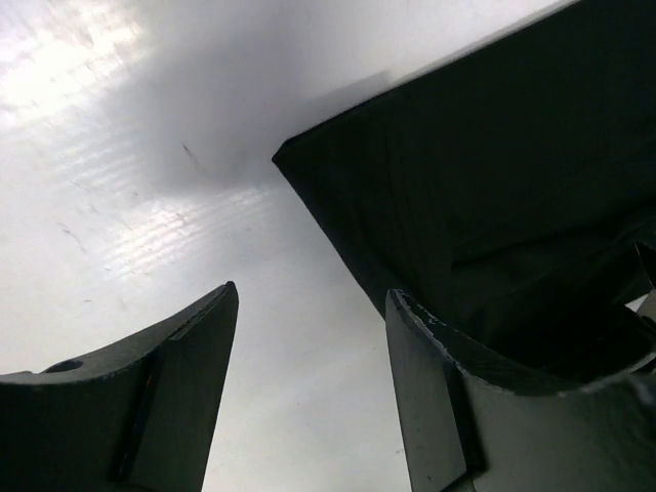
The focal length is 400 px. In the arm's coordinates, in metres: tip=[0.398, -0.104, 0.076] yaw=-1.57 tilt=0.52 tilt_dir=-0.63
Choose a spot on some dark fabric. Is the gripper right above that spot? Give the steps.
Dark fabric: pixel (486, 190)
Spot straight below the gripper: (274, 227)
Gap right in the picture ≈ 0.122 m
Gap up in the picture ≈ 0.011 m
Picture right, in the arm's axes = (cos(yaw), sin(yaw)) = (cos(-1.57), sin(-1.57)) = (0.001, -1.000)
Picture up, in the arm's axes = (-sin(yaw), cos(yaw)) = (1.000, 0.001)
Move = gap right × picture right + gap up × picture up = 0.122 × (0.001, -1.000) + 0.011 × (1.000, 0.001) = (0.011, -0.122) m
New position = tip + move = (0.398, -0.104) + (0.011, -0.122) = (0.409, -0.226) m
Distance to move = √(0.011² + (-0.122)²) = 0.122 m
Lined up (within 0.02 m)? 0.122 ≥ 0.02, so no
